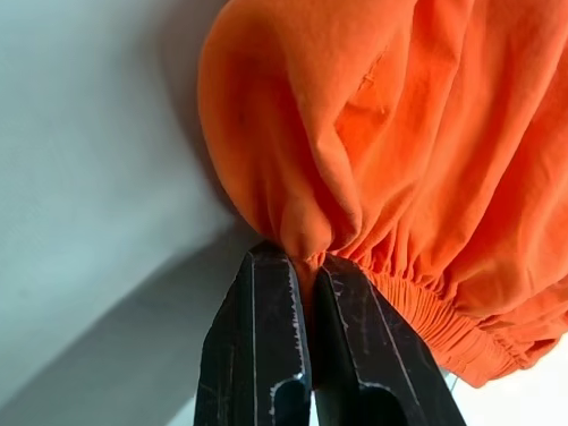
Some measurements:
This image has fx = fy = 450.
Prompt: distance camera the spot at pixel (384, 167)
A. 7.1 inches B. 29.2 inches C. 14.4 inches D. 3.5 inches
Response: D

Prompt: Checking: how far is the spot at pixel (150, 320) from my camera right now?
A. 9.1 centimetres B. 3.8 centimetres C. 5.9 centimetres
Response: A

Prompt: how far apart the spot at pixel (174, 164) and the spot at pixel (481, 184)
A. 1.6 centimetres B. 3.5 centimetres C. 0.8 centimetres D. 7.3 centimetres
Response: D

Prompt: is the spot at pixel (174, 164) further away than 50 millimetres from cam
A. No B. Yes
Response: B

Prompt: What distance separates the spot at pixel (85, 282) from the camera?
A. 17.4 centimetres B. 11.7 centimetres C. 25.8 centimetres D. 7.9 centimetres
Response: D

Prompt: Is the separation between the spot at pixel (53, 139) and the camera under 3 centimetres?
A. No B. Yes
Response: A

